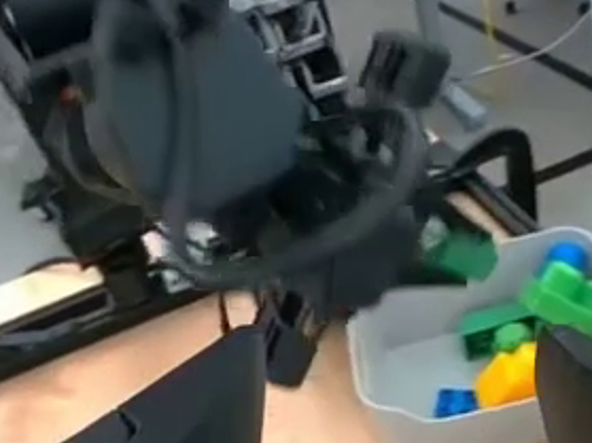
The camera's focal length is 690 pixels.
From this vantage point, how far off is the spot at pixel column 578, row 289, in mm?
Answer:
474 mm.
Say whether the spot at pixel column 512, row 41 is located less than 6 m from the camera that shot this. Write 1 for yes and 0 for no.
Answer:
1
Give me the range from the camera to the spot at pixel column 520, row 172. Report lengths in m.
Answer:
0.76 m.
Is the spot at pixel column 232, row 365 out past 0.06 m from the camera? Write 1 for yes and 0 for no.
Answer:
1
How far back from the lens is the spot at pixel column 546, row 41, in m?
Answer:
2.92 m.
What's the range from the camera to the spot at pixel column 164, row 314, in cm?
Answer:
72 cm.
